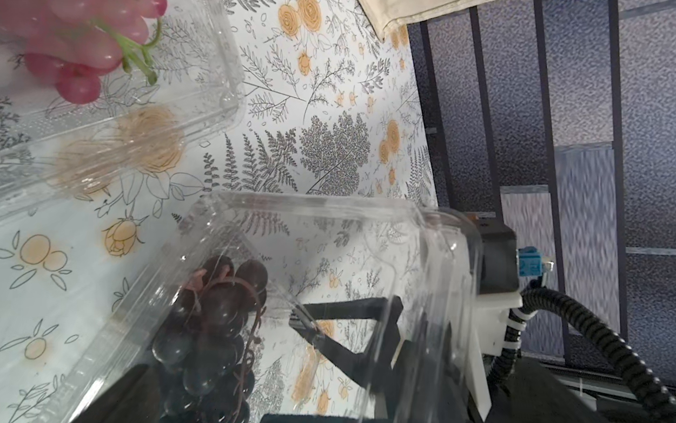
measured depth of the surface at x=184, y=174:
9.2 inches
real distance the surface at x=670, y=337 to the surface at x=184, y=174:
32.6 inches
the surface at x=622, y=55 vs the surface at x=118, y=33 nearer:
the surface at x=118, y=33
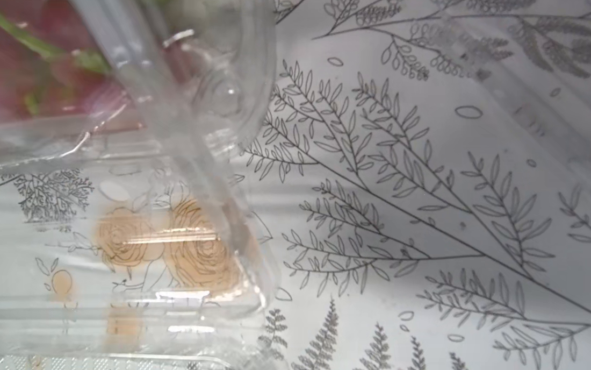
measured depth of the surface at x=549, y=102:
4.8 inches
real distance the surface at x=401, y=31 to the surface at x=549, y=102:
2.0 inches
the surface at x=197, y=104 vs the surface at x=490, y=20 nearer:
the surface at x=490, y=20
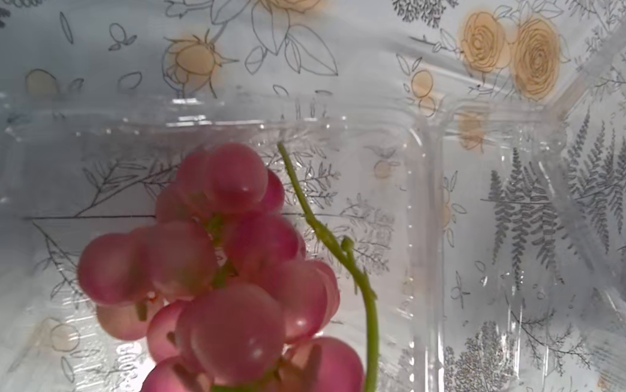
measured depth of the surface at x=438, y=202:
8.1 inches
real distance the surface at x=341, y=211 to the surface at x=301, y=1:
3.2 inches
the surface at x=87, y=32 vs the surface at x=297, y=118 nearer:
the surface at x=87, y=32
